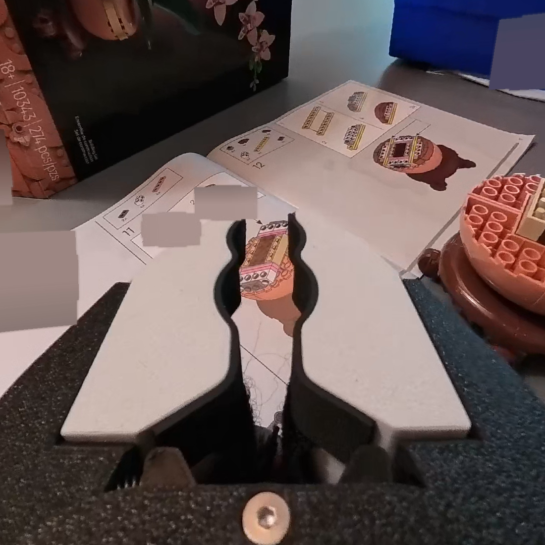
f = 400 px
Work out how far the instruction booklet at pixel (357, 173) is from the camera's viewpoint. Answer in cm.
28.7 centimeters.
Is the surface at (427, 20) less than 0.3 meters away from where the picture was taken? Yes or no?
No.
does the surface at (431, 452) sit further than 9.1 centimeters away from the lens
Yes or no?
No.
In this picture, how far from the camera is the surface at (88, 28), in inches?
8.8 inches.
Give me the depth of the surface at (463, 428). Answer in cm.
6.6 centimeters.
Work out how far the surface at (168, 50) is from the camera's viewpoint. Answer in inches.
10.6 inches.
